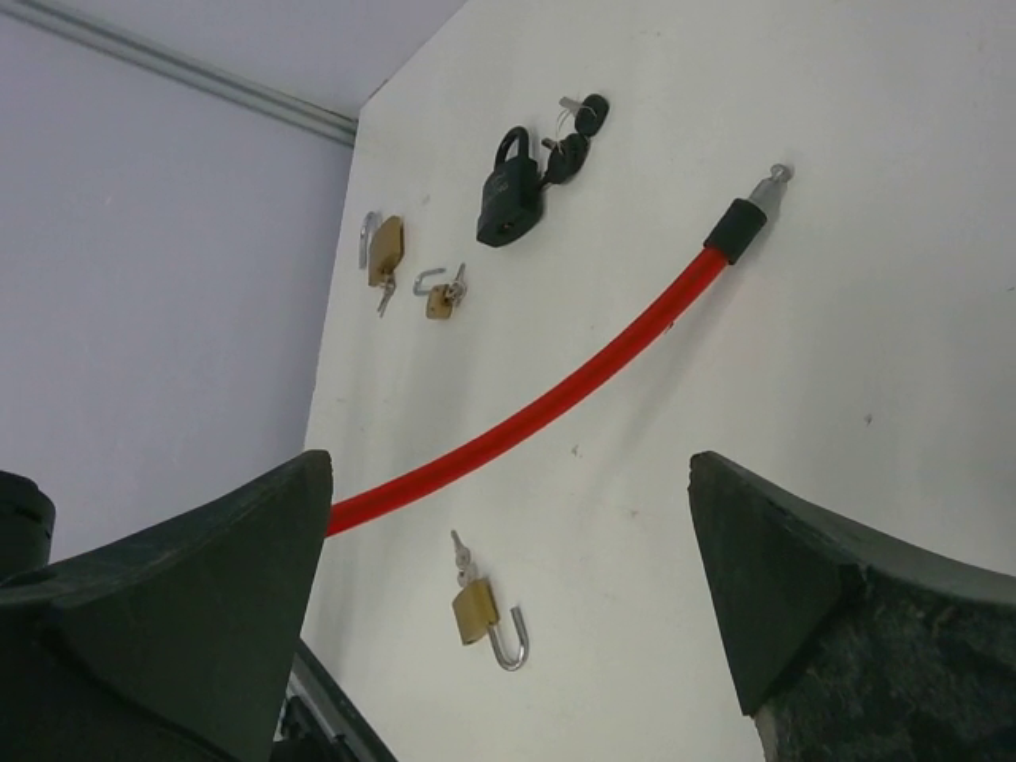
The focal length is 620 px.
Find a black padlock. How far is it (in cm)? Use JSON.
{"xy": [513, 199], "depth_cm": 43.4}
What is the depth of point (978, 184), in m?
0.216
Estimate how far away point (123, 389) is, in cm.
77.7
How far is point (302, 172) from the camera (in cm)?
89.5
